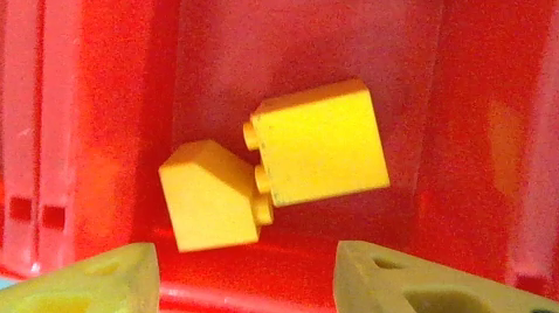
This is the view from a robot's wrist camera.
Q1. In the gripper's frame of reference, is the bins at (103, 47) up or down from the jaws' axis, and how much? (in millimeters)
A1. up by 30 mm

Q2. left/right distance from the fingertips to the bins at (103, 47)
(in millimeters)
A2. left by 37 mm

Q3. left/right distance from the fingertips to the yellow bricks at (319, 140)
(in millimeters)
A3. right by 25 mm

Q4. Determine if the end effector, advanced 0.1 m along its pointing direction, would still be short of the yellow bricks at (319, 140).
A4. no

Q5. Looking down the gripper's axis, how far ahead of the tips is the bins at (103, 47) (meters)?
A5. approx. 0.046 m

